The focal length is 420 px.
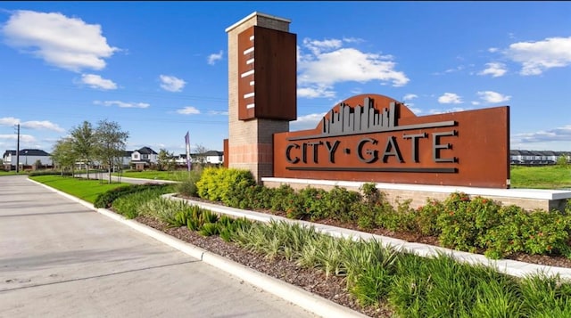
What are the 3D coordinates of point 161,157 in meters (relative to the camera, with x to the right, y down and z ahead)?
(-19.91, -0.29, 67.00)

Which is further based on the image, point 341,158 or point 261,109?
point 261,109

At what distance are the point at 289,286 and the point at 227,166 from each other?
10.7 meters

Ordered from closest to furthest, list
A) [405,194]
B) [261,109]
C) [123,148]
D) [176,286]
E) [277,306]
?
[277,306]
[176,286]
[405,194]
[261,109]
[123,148]

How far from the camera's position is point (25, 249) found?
8758 millimetres

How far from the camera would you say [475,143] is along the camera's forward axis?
24.7 feet

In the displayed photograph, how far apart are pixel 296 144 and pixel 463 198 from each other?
616 cm

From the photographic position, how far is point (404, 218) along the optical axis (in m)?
7.49

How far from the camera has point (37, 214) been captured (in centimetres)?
1520

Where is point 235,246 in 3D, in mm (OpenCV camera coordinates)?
(-958, 1662, 7902)

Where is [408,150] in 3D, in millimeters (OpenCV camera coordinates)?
(2610, -190, 8844)

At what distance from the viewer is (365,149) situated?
393 inches

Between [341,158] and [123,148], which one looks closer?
[341,158]

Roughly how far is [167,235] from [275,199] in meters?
2.97

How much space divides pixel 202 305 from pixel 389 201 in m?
4.88

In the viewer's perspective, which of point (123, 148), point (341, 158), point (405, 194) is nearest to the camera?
point (405, 194)

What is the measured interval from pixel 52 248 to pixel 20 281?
2.80 metres

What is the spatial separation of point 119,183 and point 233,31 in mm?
18428

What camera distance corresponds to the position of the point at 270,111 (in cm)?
1345

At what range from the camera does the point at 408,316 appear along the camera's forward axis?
159 inches

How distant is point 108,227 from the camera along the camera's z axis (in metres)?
11.9

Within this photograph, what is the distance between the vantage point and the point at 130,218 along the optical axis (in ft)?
41.5

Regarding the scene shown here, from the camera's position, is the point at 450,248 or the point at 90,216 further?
the point at 90,216
